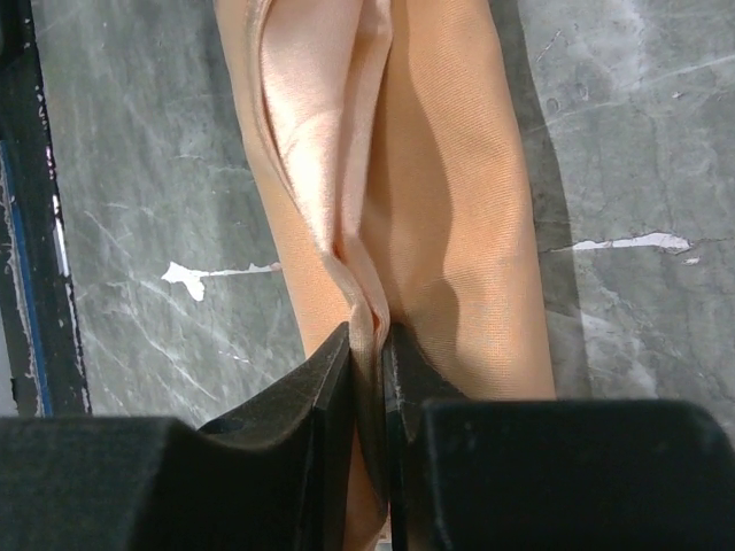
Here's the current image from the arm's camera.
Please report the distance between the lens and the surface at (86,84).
The estimated depth of the surface at (86,84) from the camera is 0.264 m.

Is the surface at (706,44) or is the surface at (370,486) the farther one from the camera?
Checking the surface at (706,44) against the surface at (370,486), the farther from the camera turns out to be the surface at (370,486).

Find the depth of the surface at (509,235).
The distance between the camera and the surface at (509,235) comes out to 0.120 m.

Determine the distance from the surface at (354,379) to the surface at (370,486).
The 3D distance between the surface at (354,379) and the surface at (370,486) comes to 0.028 m.

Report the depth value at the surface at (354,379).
The distance between the lens and the surface at (354,379) is 0.132 m.

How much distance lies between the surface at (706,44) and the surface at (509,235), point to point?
Between the surface at (706,44) and the surface at (509,235), the distance is 0.056 m.

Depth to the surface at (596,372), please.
By my estimate, the surface at (596,372) is 0.120 m from the camera.

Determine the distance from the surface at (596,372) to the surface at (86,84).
The surface at (86,84) lies at a distance from the surface at (596,372) of about 0.277 m.

